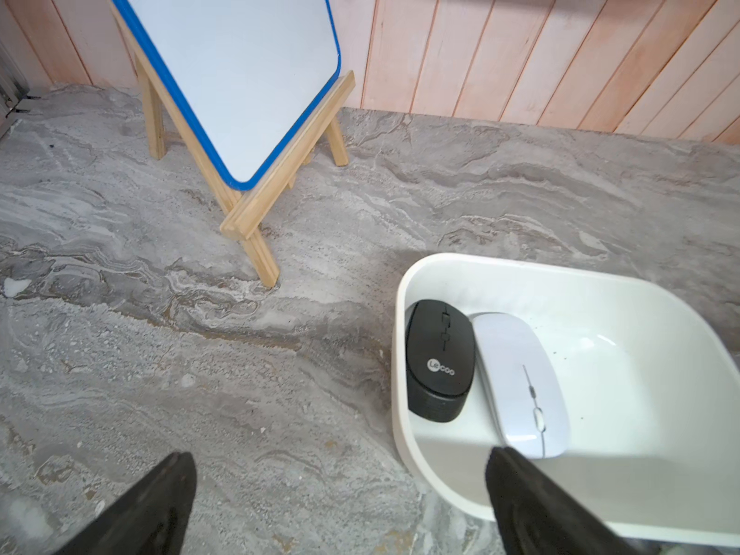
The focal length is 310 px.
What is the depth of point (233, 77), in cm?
21.2
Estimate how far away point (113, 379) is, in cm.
23.8
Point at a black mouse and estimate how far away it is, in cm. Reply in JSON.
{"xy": [440, 338], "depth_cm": 24.7}
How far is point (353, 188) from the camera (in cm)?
36.5
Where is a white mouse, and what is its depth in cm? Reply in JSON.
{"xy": [520, 380], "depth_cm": 24.0}
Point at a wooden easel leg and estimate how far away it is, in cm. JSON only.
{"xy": [153, 124], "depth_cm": 32.0}
